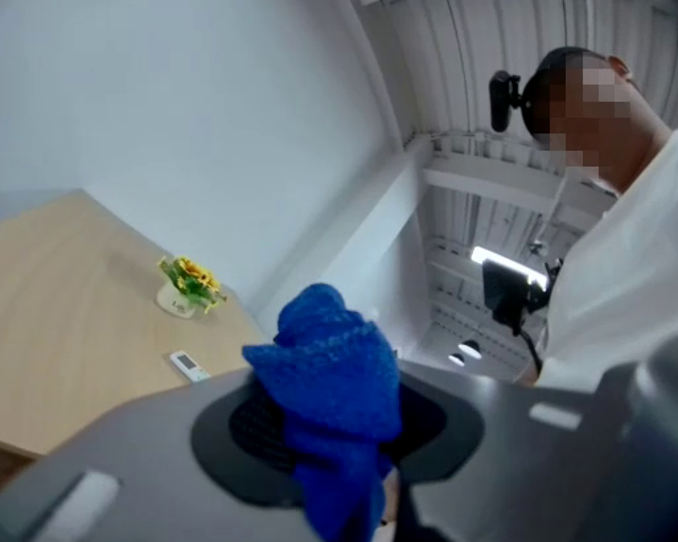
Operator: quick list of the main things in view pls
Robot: cloth, potted flowers, remote, table, person, ceiling lights
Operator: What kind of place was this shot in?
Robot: It's an indoor room with white walls and an exposed white ceiling with beams.
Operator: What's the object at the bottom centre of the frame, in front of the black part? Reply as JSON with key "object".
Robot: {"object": "blue cloth"}
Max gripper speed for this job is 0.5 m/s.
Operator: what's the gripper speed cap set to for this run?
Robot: 0.5 m/s
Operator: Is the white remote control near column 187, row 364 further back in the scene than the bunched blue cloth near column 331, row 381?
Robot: Yes
